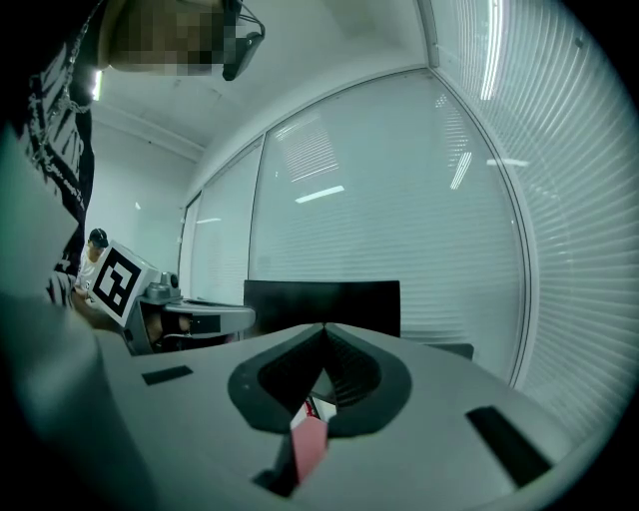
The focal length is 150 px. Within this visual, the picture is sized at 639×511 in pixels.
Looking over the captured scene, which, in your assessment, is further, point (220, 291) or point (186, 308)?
point (220, 291)

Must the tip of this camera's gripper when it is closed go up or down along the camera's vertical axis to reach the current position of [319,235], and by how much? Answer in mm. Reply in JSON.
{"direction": "up", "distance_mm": 126}

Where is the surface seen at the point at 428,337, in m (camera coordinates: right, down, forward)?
(0.347, 0.277, 0.389)

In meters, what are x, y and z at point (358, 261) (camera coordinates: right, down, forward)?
(0.136, 0.036, 0.540)

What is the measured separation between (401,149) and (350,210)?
1.093 feet

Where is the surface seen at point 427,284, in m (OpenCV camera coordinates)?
(0.338, 0.104, 0.416)

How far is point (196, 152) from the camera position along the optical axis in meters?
1.911

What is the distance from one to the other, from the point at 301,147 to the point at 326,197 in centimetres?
42.5

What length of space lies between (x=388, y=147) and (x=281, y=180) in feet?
1.949

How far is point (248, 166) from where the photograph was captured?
1062 mm

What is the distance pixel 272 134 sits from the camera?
38.47 inches

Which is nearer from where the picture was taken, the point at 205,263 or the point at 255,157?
the point at 255,157

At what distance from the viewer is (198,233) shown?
4.864 feet

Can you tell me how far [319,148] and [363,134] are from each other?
238mm

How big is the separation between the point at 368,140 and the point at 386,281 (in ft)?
2.060

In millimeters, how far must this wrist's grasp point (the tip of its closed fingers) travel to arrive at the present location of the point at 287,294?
391

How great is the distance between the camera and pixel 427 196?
17.34 inches

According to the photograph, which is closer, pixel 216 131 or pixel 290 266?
pixel 290 266

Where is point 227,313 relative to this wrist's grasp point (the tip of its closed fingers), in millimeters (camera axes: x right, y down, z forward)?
(-96, 14, 36)

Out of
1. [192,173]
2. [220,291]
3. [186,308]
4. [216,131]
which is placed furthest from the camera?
[192,173]

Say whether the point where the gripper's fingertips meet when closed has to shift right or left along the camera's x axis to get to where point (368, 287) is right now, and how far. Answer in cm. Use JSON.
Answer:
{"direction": "right", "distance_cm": 11.9}

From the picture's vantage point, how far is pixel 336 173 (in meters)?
0.634

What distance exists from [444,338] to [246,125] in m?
2.306

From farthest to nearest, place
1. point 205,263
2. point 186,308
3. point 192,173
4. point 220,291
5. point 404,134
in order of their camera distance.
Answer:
point 192,173 > point 205,263 > point 220,291 > point 404,134 > point 186,308

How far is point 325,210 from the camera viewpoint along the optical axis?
0.637 meters

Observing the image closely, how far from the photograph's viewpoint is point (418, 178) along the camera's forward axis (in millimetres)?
459

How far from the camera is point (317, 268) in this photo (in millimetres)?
624
